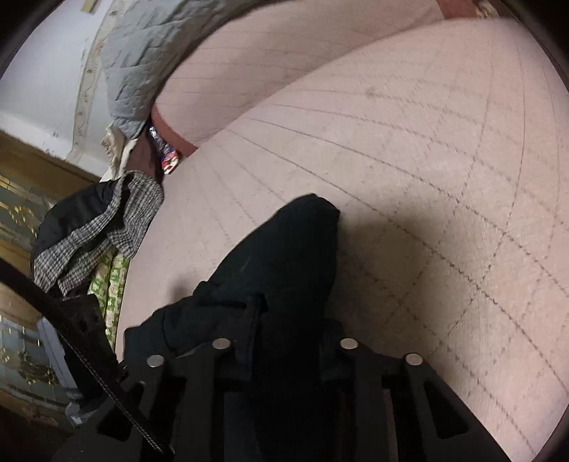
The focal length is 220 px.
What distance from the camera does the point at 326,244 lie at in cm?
13.7

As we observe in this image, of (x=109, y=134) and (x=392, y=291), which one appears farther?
(x=109, y=134)

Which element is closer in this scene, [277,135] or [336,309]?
[336,309]

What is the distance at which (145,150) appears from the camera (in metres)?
0.505

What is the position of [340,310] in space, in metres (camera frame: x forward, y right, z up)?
(0.127, 0.036, -0.040)

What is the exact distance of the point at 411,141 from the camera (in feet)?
0.409

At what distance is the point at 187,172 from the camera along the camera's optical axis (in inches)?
17.29

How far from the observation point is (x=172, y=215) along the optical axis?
401 millimetres

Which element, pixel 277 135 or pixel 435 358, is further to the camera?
pixel 277 135

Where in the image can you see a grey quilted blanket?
(142, 53)

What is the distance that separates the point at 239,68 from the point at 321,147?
0.951ft

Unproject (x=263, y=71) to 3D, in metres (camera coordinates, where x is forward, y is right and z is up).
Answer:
(0.305, -0.033, 0.318)

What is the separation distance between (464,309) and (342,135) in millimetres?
164

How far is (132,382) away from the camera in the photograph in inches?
2.04

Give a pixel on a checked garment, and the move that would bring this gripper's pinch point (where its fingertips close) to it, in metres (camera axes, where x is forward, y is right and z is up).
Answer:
[96, 227], offset (0.348, -0.553, 0.089)

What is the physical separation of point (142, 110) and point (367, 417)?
0.693 m

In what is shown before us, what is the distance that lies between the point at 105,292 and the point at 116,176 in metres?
0.373

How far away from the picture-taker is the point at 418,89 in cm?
12.8

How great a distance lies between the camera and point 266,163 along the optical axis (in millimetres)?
233
